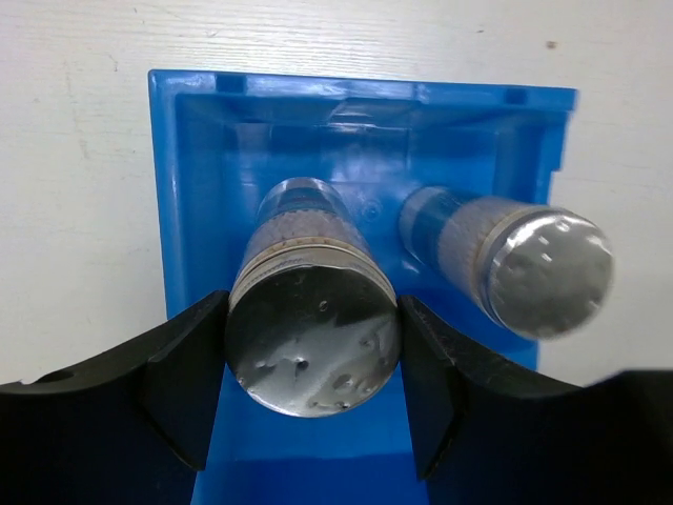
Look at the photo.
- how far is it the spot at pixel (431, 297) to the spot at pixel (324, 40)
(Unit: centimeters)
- roughly 20.5 centimeters
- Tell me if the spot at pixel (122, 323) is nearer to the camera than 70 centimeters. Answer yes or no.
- yes
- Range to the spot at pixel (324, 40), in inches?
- roughly 11.3 inches
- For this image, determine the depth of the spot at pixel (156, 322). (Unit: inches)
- roughly 12.7 inches
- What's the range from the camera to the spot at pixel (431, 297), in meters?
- roughly 0.326 meters
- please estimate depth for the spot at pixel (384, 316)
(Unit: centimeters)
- roughly 12.5 centimeters
